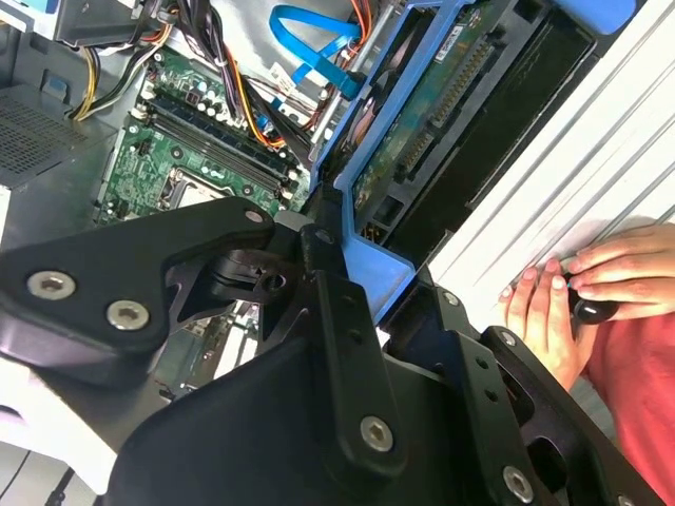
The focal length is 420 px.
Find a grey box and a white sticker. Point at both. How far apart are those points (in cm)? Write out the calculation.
Grey box: at (53, 155), depth ≈ 32.3 cm
White sticker: at (282, 79), depth ≈ 32.9 cm
Gap across the image ≈ 18.8 cm
Depth gap = 32.9 - 32.3 = 0.6 cm
Total distance = √(gap across the image² + depth gap²) = √(18.8² + 0.6²) = 18.8 cm
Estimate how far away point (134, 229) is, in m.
0.085
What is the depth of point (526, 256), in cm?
47.2
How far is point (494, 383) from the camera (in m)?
0.090
